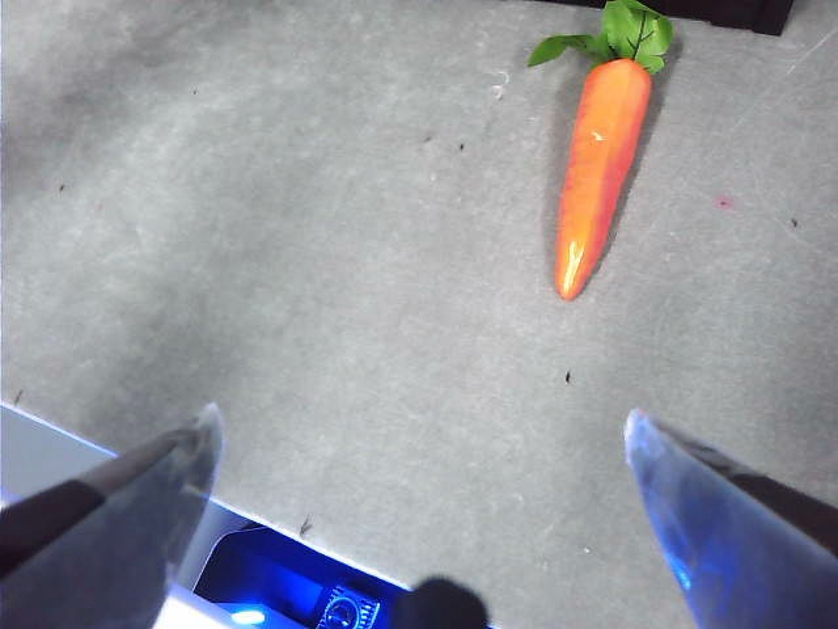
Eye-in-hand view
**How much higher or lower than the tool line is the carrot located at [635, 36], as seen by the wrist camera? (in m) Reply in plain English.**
Shift 0.098 metres up to line up.

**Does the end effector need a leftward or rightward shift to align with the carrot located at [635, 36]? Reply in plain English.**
I'd say right.

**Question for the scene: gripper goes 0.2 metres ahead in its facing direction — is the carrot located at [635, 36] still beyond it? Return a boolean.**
True

